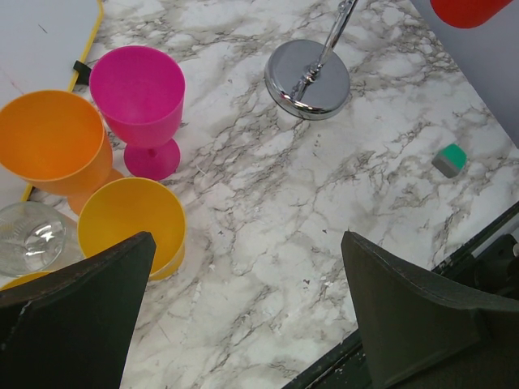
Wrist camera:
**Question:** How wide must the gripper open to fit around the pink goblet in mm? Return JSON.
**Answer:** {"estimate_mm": 76}

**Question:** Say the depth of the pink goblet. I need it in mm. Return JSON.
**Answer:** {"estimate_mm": 331}

